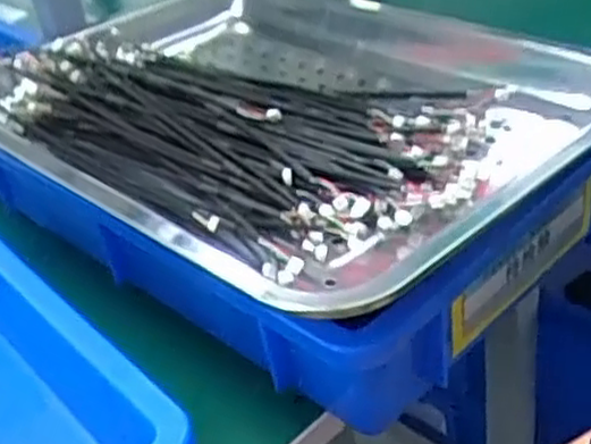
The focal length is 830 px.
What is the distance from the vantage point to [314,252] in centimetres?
38.6

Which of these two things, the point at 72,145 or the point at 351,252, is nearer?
the point at 351,252

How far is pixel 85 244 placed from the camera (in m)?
0.538

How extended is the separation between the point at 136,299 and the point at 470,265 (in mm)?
233

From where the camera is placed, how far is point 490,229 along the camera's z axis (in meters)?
0.374

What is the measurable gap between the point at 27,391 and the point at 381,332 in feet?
0.748

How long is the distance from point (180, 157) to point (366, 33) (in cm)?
20.2

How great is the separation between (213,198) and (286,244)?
5.7 centimetres

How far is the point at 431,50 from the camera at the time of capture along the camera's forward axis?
0.547 m

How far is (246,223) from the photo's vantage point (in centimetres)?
40.7

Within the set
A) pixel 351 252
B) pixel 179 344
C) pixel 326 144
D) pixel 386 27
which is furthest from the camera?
pixel 386 27

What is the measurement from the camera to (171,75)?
0.535 metres

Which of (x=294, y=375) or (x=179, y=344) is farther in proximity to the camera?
(x=179, y=344)

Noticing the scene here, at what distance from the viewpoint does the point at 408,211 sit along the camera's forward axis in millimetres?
399

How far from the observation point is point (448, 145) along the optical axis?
1.449 feet

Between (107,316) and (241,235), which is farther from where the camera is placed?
(107,316)

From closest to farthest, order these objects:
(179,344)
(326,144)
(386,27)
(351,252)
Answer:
(351,252) < (326,144) < (179,344) < (386,27)

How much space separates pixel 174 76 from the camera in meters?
0.534

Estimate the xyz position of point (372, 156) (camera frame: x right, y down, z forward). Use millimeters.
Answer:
(40, -34, 428)

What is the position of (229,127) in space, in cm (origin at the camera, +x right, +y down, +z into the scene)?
(-3.7, -5.3, 46.3)

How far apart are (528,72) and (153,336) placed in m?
0.279

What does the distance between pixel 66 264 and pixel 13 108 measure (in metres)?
0.110

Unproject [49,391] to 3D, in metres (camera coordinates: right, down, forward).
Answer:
(-0.138, 0.095, 0.459)
